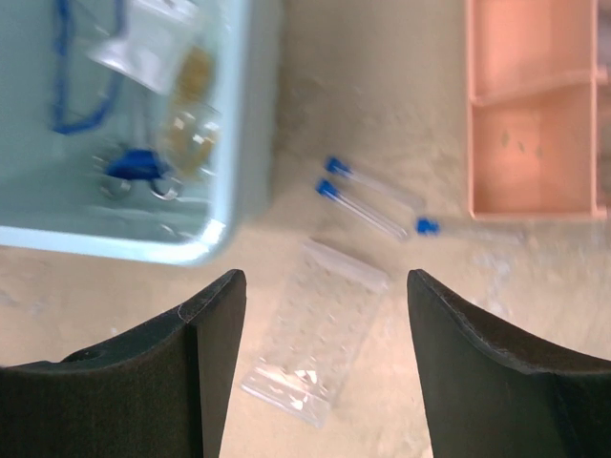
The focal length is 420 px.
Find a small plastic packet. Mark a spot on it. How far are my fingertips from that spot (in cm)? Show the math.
Where the fingertips would meet: pixel (325, 278), depth ≈ 15.0 cm
Small plastic packet: pixel (338, 286), depth ≈ 35.6 cm
Ahead = object depth − fingertip depth = 35.6 − 15.0 = 20.6 cm
Right of the fingertips ≈ 0.8 cm
Down from the fingertips ≈ 2.8 cm
Distance = √(ahead² + right² + down²) = √(20.6² + 0.8² + 2.8²) = 20.8 cm
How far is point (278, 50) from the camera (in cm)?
35.2
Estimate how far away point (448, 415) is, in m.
0.10
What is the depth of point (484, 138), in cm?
32.8
